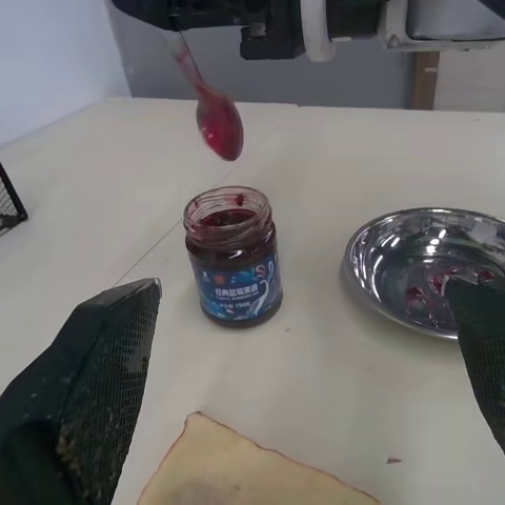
How far does the camera sit from the open jam jar?
A) 12.8 centimeters
B) 23.2 centimeters
Answer:
B
What gripper opening do I need for the open jam jar?
A) 2.5 centimeters
B) 1.2 centimeters
C) 5.2 centimeters
D) 0.6 centimeters
Answer:
C
What's the physical length of the open jam jar?
A) 13.2 centimeters
B) 8.8 centimeters
Answer:
B
